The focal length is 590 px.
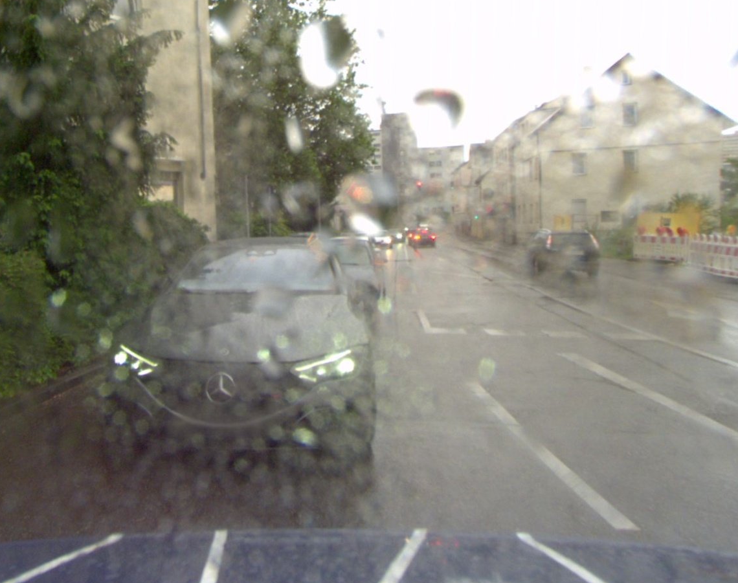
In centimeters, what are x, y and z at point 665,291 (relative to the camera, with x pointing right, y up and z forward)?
(1044, 18, 2568)

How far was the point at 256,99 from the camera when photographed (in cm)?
2416

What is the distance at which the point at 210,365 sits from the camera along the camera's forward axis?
373 centimetres

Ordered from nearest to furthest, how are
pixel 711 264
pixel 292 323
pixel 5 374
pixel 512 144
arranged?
pixel 292 323
pixel 5 374
pixel 711 264
pixel 512 144

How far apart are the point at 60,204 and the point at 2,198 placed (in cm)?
74

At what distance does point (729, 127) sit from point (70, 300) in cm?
4337

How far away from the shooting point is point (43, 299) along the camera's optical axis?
5.96m

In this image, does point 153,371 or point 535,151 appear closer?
point 153,371

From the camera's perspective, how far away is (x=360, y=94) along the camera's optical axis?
3403 centimetres

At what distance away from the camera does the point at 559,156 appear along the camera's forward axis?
133 ft

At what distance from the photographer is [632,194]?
40585 mm

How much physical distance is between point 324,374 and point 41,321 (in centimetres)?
320

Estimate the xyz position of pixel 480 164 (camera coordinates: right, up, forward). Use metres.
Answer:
(11.40, 14.47, 70.58)

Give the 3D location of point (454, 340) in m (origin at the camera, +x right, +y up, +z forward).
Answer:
(1.13, -0.71, 9.72)

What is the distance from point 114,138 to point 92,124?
325 millimetres

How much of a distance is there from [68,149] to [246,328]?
382 cm

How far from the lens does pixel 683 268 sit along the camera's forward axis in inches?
936

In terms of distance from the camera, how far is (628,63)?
39.7 metres

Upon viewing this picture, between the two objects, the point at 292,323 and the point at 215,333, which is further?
the point at 292,323

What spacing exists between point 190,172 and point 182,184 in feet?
1.47

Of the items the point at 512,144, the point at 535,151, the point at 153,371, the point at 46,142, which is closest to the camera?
the point at 153,371

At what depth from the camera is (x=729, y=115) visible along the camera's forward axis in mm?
39542

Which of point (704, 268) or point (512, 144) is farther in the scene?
point (512, 144)
